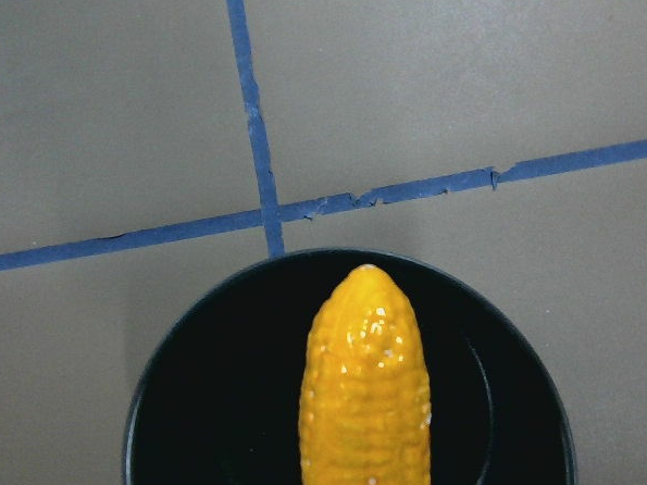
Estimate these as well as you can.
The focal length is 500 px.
(1) Need depth of the surface at (161,195) from the camera. Use mm. Use a full sentence.
Solution: The image puts the surface at (161,195) at a depth of 300 millimeters.
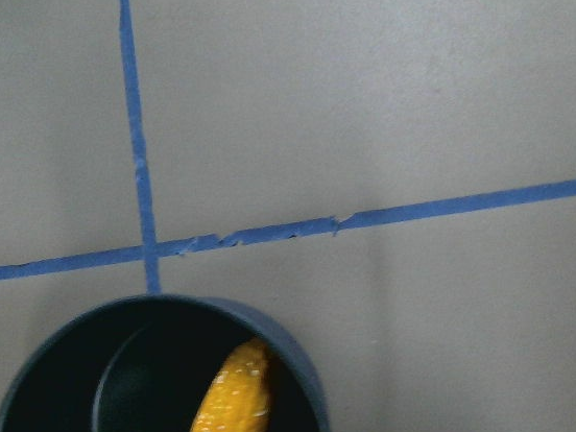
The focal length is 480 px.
(2) Need depth of the surface at (531,108) from the camera. Use mm. Use a full sentence.
Solution: The image puts the surface at (531,108) at a depth of 312 millimeters.
